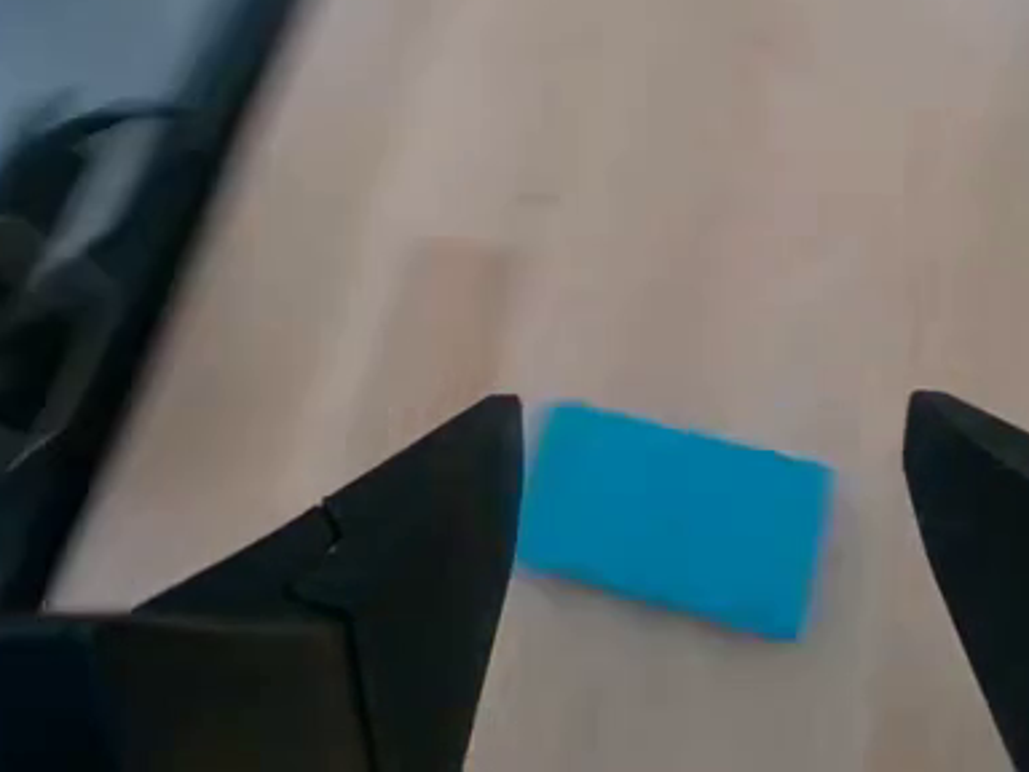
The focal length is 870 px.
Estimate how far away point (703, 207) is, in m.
0.229
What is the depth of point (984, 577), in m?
0.086
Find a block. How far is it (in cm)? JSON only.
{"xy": [673, 518], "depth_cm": 17.9}
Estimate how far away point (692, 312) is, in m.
0.216
